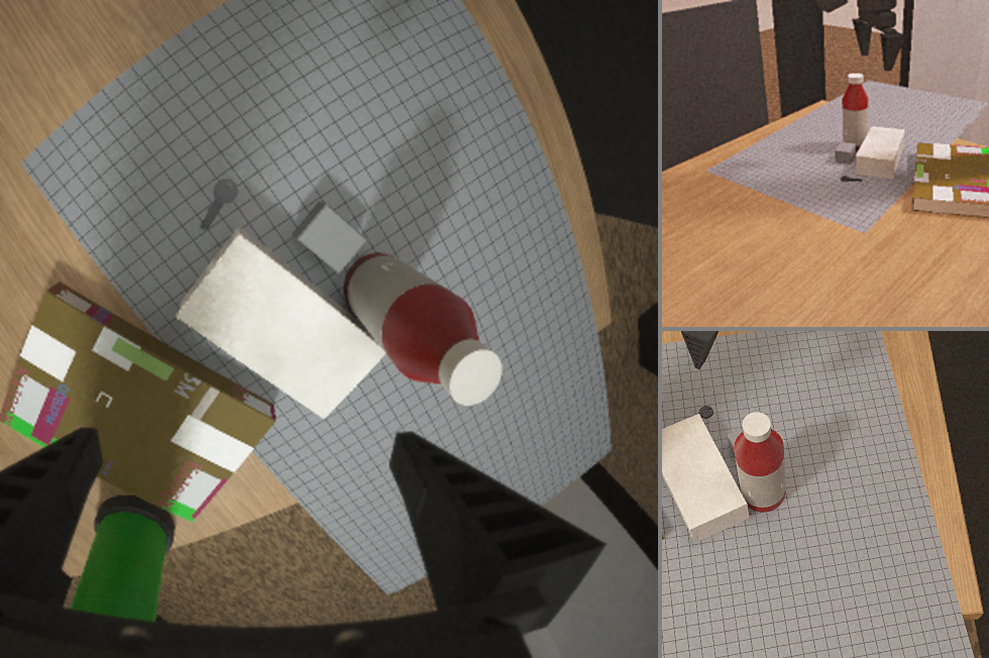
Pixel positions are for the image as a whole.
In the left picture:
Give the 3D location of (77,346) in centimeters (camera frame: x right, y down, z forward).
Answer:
(-19.6, 1.4, 28.8)

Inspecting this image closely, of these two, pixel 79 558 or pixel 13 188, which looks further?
pixel 79 558

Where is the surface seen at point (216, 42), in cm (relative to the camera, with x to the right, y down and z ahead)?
(-7.3, -21.5, 25.6)

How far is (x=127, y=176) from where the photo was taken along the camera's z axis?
278 mm

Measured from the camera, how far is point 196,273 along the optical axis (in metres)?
0.316

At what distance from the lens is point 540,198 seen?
0.354 m

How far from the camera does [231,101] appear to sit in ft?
0.904

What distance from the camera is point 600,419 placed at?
1.580 feet

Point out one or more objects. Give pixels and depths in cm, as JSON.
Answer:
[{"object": "box", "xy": [280, 324], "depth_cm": 29.9}, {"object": "key", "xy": [219, 200], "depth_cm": 29.7}, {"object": "bottle", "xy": [422, 327], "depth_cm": 22.3}, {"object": "book", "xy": [132, 403], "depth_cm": 31.5}, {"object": "block", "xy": [330, 236], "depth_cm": 29.7}]

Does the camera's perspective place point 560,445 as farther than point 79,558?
Yes

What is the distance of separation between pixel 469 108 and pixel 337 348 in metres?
0.230

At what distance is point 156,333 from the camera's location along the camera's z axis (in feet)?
1.071

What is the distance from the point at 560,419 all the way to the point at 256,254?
1.355ft

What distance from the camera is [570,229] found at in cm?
37.2

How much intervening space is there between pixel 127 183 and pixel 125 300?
9.5 cm

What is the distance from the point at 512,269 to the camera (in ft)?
1.223

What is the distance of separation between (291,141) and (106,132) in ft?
0.465
